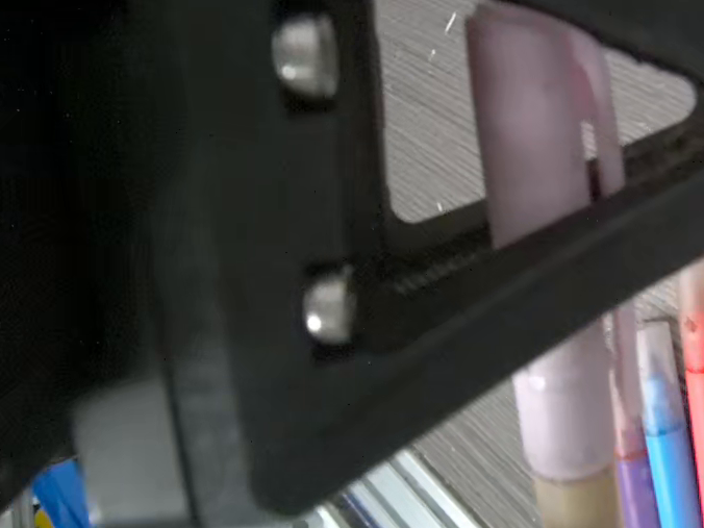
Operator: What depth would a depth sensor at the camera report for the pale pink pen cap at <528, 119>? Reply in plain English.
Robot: Its depth is about 0.077 m.
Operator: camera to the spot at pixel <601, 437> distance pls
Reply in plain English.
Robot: 0.086 m.
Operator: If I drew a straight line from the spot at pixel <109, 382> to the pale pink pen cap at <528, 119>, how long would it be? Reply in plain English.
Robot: roughly 0.047 m
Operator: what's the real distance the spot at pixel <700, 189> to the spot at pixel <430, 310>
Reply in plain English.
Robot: 0.032 m or so.
